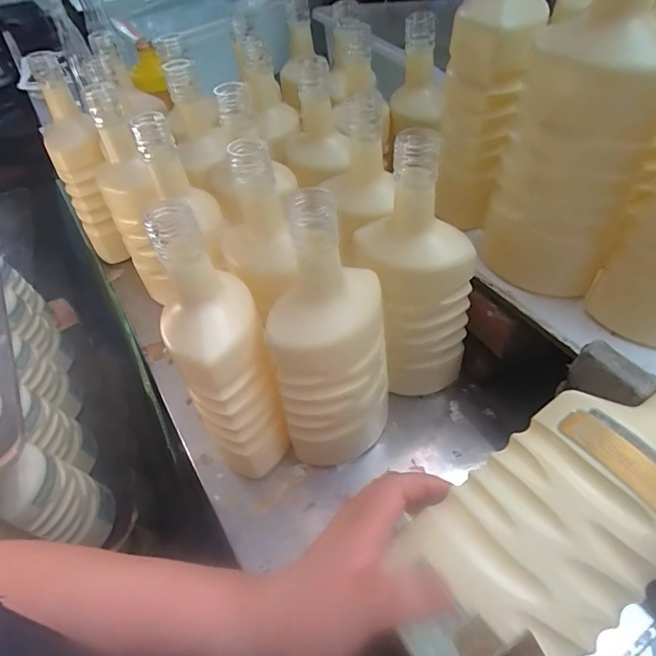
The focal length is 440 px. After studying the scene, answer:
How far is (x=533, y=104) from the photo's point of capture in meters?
0.30

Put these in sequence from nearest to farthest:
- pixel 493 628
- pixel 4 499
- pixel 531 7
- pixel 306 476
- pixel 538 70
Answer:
pixel 493 628, pixel 538 70, pixel 531 7, pixel 306 476, pixel 4 499

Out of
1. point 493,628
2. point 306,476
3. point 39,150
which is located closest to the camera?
point 493,628

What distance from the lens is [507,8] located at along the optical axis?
0.32 metres

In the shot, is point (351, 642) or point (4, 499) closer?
point (351, 642)

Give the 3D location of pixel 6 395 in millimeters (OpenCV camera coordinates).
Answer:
(-354, 74, 486)

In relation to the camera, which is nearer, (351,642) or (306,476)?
(351,642)

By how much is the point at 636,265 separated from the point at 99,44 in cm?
56.8

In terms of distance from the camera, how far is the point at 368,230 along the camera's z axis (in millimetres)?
364

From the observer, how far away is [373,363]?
0.34 m

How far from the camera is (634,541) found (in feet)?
0.73

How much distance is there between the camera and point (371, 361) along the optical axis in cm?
33.7

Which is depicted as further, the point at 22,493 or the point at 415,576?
the point at 22,493

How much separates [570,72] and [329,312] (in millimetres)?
210

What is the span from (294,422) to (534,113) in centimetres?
28.6

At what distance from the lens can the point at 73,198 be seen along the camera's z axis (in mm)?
546

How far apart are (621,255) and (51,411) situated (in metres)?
0.72

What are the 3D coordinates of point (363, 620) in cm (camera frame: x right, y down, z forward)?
(1.8, 15.3, 23.1)

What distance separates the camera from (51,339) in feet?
2.54

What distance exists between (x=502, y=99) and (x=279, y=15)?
2.119 feet

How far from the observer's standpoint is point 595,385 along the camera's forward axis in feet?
0.94

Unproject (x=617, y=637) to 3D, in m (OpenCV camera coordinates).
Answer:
(0.205, 0.219, 0.313)

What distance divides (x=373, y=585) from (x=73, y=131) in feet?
1.74
